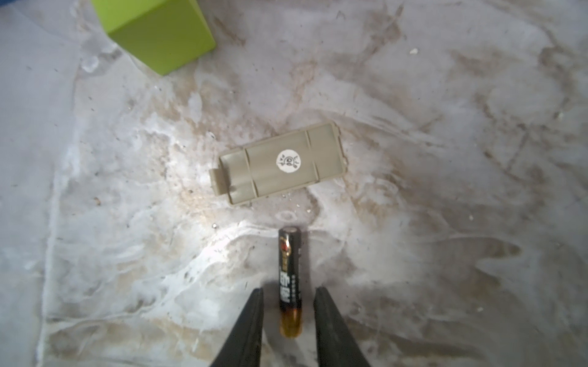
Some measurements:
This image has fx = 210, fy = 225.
Q1. Actual length of the beige battery cover, please. I need it in centimetres. No need to be exact. Answer in a sentence.
A1. It's about 6 cm long.

Q2. Across, is the beige battery cover bigger than 3.7 cm? Reply YES or NO.
A2. NO.

Q3. camera to the green cube distance pls
I need it in centimetres. No need to be exact. Answer in a sentence.
A3. I'd say 8 cm.

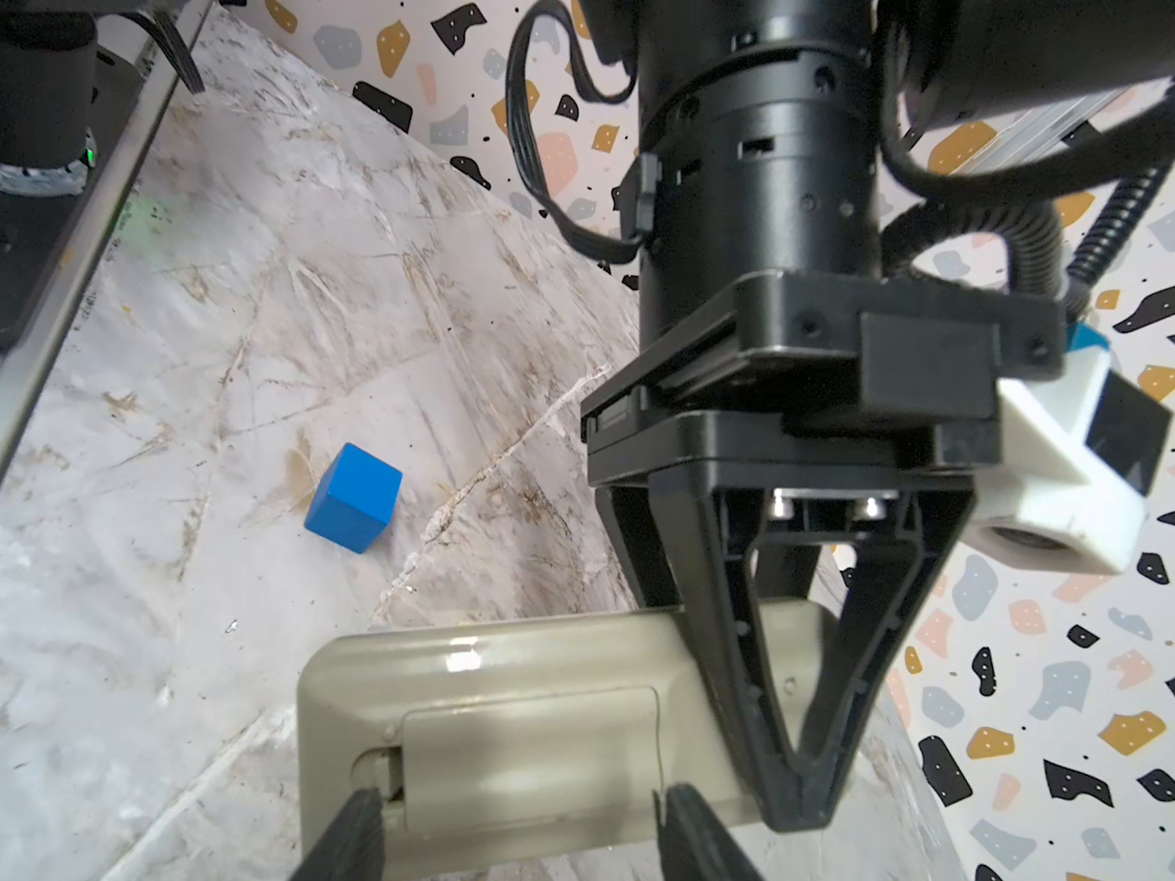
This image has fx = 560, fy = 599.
Q4. Across, is the blue cube bigger than 5.1 cm? Reply YES or NO.
A4. NO.

Q5. camera to the remote control distance pls
I need it in centimetres. No need to be exact. Answer in a sentence.
A5. I'd say 12 cm.

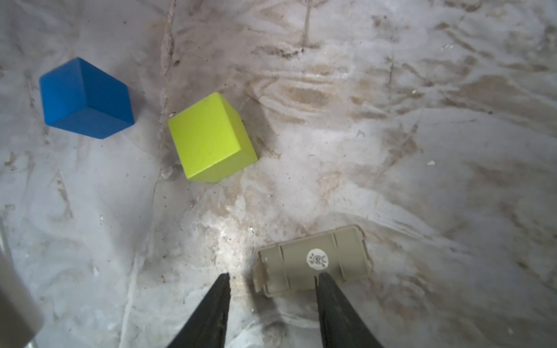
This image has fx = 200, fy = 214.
Q6. camera to the table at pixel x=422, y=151 distance pls
I need it in centimetres. No need to be exact. Answer in a sentence.
A6. I'd say 10 cm.

